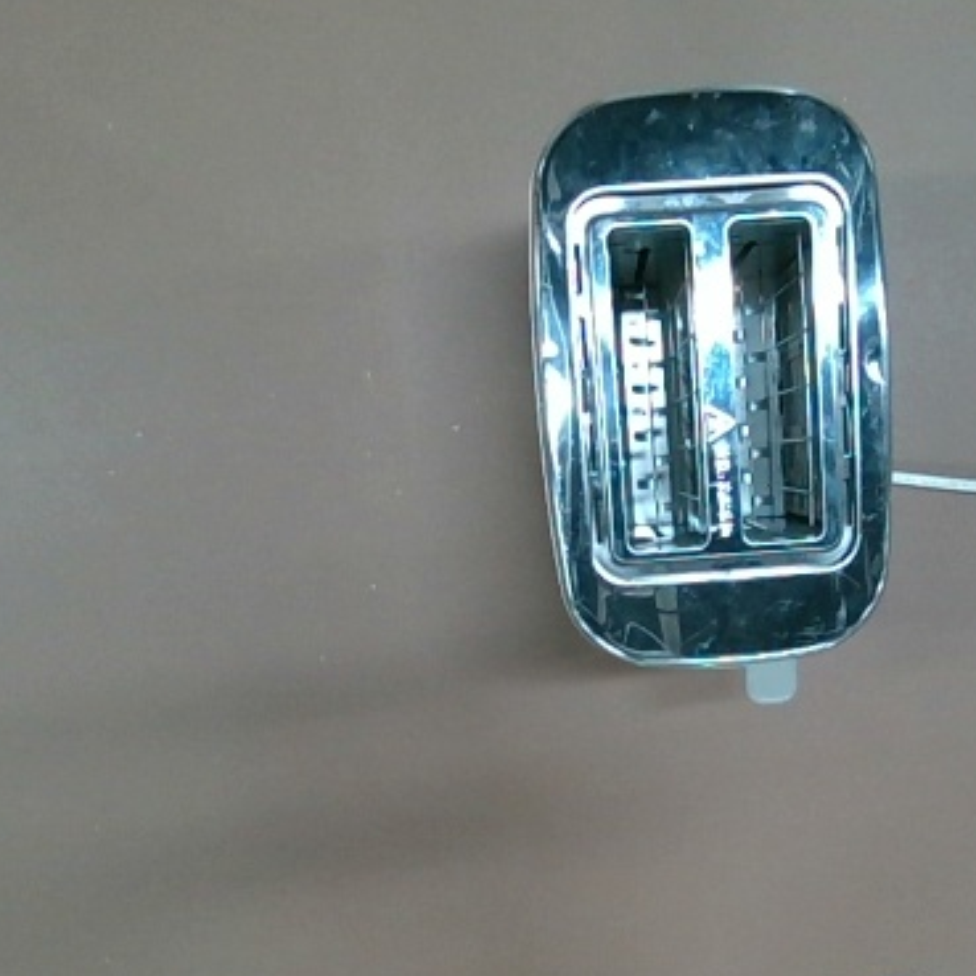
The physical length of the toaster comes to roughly 24.3 centimeters.
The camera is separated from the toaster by 44.5 centimeters.
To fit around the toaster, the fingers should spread 15.1 centimeters.
